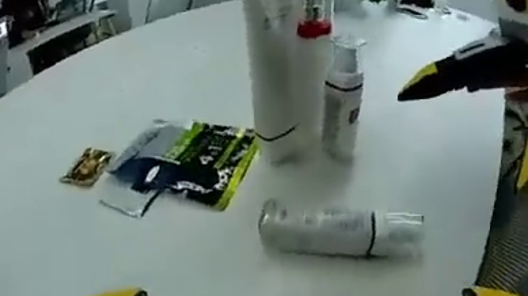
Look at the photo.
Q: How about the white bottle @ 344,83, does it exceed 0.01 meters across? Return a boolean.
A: True
